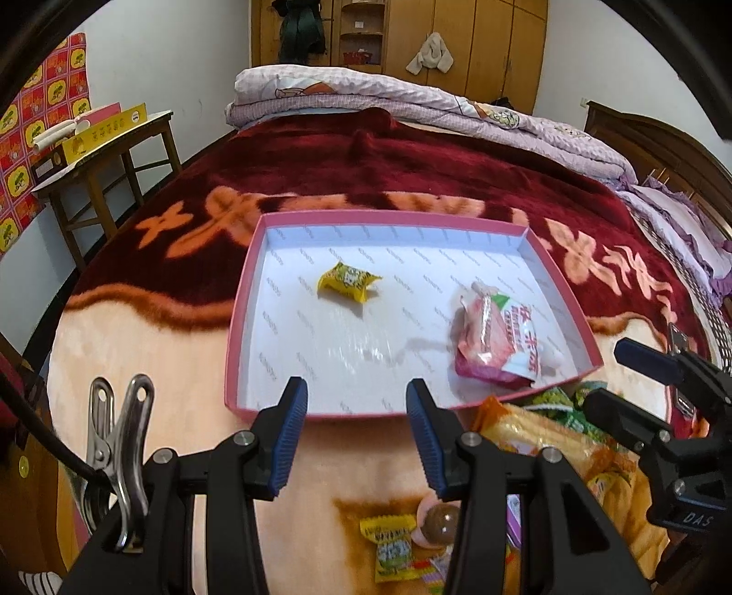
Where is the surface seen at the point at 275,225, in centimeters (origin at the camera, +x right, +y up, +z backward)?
(-7.2, 7.9, -24.0)

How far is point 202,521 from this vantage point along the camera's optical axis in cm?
11.6

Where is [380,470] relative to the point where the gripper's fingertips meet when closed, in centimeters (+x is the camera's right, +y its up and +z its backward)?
(1.6, -6.0, -1.8)

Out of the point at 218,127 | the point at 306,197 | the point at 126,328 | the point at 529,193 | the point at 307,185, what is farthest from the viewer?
the point at 218,127

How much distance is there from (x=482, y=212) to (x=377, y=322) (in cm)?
20.4

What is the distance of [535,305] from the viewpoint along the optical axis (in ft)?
0.760

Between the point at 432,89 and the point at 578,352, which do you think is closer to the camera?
the point at 578,352

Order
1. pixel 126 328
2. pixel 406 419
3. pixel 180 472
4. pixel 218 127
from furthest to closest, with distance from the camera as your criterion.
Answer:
pixel 218 127
pixel 126 328
pixel 406 419
pixel 180 472

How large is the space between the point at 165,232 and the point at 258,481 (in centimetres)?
32.1

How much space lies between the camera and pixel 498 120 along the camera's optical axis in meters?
0.796

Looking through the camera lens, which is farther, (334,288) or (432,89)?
(432,89)

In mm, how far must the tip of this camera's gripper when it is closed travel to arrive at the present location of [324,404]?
49

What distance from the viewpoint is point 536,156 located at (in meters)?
0.521

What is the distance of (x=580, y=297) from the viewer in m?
0.247

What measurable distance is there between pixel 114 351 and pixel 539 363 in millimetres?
359

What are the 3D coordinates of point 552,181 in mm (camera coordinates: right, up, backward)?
(473, 311, -490)

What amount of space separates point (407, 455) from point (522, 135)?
4.031 ft

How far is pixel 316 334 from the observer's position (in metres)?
0.199

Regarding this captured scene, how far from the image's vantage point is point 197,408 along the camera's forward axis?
16.1 centimetres

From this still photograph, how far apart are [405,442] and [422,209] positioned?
236mm

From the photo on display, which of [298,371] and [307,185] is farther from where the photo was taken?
[307,185]

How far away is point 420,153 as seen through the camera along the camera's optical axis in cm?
48.9

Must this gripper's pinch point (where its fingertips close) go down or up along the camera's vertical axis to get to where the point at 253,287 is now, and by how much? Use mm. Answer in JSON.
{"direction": "up", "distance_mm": 54}

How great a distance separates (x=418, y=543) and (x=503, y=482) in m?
0.104

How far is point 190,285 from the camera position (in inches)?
8.64

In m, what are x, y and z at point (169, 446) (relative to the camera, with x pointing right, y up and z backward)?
(-0.124, -0.090, -0.143)

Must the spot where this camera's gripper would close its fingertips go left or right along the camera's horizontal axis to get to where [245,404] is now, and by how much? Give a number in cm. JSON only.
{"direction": "left", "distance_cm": 6.8}
